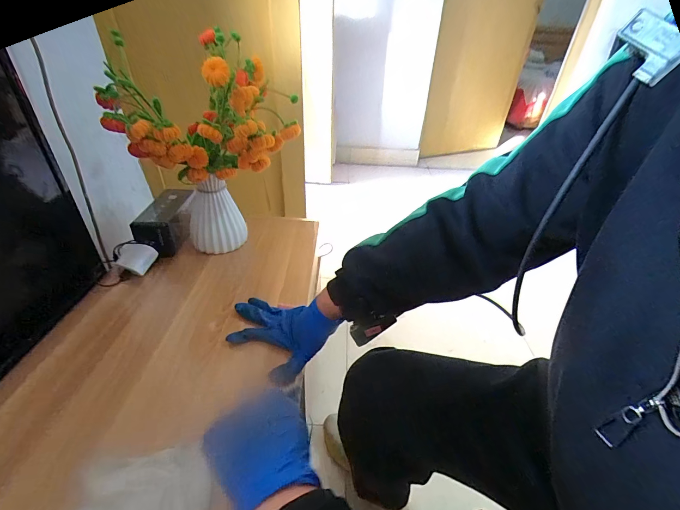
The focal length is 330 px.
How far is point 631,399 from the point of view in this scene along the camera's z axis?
19.4 cm

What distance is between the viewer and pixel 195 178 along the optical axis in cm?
60.1

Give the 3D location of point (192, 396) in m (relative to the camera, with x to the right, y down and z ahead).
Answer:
(-0.197, 0.189, 0.435)

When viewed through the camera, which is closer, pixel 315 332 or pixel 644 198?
pixel 644 198

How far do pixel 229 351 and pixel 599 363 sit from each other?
457 millimetres

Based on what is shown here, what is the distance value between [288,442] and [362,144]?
245.6 centimetres

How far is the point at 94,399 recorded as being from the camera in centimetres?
45.1

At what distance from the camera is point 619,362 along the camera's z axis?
203 millimetres

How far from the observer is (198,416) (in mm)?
418

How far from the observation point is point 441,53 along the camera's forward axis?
206.6 centimetres

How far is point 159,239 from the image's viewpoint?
670 mm

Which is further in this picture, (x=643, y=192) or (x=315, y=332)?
(x=315, y=332)

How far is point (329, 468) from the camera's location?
31.41 inches

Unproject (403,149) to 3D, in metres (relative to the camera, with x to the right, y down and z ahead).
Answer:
(0.510, -0.851, 2.616)

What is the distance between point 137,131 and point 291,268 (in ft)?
1.262

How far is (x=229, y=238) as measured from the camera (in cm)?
73.4

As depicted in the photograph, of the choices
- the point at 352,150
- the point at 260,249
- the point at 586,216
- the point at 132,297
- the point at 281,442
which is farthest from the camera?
the point at 352,150

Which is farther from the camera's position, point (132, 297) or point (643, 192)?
point (132, 297)

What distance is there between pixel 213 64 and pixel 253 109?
110mm

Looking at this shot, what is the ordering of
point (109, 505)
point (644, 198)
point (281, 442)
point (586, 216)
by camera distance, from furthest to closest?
point (109, 505) > point (281, 442) > point (586, 216) > point (644, 198)

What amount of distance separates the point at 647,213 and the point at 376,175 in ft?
8.302

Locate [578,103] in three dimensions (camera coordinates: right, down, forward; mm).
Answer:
(185, -117, 252)

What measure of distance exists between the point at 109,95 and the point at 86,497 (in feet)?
1.807
